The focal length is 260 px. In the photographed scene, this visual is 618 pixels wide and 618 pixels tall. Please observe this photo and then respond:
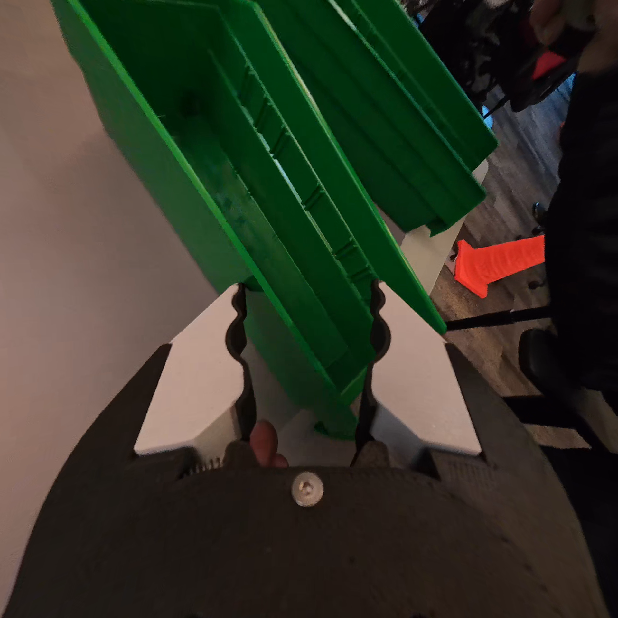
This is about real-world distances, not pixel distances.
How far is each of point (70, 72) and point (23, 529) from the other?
30.2 centimetres

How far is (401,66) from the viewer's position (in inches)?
11.06

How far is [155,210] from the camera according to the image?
0.204 metres

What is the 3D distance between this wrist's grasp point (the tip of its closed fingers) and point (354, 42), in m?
0.215

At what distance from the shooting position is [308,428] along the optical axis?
228 millimetres

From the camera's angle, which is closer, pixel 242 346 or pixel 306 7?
pixel 242 346

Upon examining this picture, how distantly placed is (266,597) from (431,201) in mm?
323

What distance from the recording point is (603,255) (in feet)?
0.776

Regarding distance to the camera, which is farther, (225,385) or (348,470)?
(225,385)

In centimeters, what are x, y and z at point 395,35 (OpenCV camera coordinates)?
(8.8, -28.0, 26.6)

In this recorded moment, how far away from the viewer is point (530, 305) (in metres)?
2.031

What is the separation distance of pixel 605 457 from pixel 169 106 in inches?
22.82

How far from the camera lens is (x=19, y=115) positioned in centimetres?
17.5

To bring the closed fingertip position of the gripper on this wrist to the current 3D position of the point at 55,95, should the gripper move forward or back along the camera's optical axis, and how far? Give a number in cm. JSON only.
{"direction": "forward", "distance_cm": 3.6}

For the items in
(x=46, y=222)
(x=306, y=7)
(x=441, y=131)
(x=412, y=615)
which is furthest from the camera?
(x=441, y=131)

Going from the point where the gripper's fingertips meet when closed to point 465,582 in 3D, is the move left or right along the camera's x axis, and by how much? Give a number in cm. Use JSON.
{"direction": "right", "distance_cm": 2.3}

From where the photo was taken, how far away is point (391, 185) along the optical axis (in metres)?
0.294

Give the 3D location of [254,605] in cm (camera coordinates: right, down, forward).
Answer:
(-0.8, 4.2, 3.7)

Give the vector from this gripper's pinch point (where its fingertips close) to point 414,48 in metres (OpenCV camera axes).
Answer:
(0.108, -0.253, 0.115)

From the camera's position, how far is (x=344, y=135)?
277 mm

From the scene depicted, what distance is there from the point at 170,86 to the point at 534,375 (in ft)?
1.447

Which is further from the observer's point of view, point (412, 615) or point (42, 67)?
point (42, 67)

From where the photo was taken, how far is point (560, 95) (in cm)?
384.2

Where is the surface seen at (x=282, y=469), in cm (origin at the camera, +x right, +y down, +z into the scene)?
(-0.5, 3.2, 5.2)

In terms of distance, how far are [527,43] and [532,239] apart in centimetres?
103.7

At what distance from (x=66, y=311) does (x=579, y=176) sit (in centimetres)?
41.6

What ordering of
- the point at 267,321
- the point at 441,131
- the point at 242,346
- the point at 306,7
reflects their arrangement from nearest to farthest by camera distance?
the point at 242,346
the point at 267,321
the point at 306,7
the point at 441,131
